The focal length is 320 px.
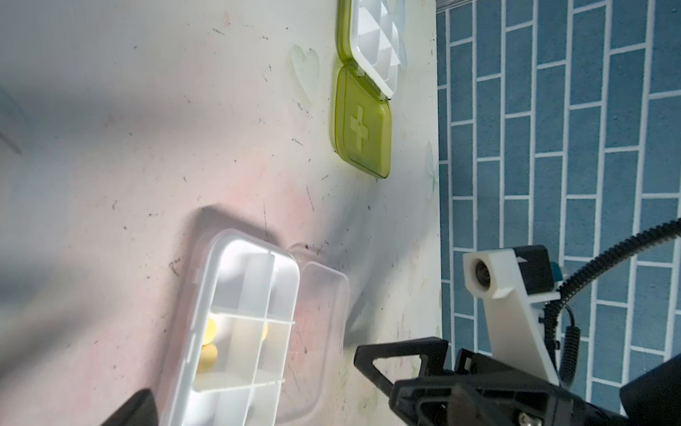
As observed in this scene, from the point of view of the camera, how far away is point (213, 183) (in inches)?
5.73

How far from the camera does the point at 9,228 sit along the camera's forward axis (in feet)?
0.267

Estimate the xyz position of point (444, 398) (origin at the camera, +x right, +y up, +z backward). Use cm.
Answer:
(6.2, -10.7, -20.9)

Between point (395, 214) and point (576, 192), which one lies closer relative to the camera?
point (395, 214)

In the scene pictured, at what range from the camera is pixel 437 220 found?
564 mm

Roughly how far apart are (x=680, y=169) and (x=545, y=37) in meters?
0.245

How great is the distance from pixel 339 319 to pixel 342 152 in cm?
12.3

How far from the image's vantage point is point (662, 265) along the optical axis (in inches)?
20.47

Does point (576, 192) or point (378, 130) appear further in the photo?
point (576, 192)

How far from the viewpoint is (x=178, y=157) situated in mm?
129

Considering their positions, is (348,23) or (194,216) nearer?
(194,216)

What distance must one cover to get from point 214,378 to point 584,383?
670 millimetres

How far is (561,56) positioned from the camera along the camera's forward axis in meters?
0.524

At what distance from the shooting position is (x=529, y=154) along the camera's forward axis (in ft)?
1.853

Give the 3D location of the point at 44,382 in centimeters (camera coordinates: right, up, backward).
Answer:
(-9.2, -4.9, -8.9)

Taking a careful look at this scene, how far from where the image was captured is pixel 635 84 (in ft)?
1.627

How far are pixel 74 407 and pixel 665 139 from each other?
0.676 meters

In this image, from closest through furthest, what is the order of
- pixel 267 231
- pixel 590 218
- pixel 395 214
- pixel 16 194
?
pixel 16 194, pixel 267 231, pixel 395 214, pixel 590 218

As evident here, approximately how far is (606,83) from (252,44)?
552 mm

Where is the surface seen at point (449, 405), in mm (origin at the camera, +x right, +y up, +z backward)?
(30, -52, -97)

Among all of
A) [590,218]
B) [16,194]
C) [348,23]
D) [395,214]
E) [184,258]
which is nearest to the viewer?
[16,194]

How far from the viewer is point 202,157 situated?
0.140 metres

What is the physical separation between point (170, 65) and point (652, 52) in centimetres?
62.0
